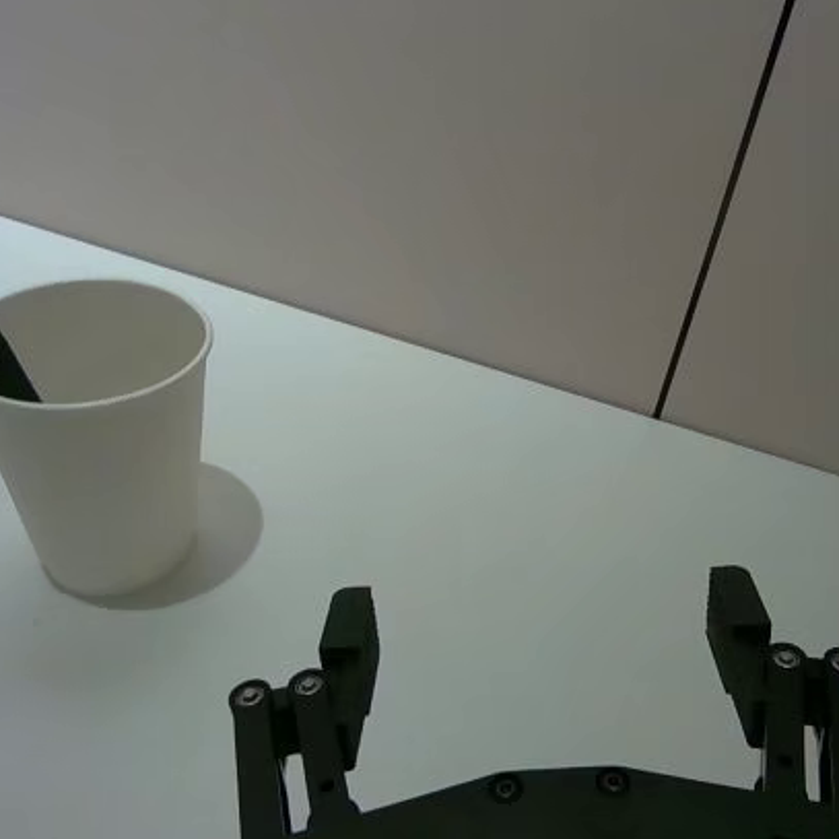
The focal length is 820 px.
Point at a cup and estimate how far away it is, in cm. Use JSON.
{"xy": [95, 460], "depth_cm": 28.7}
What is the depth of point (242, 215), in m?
0.524
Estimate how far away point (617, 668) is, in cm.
36.4
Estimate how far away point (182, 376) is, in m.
0.292
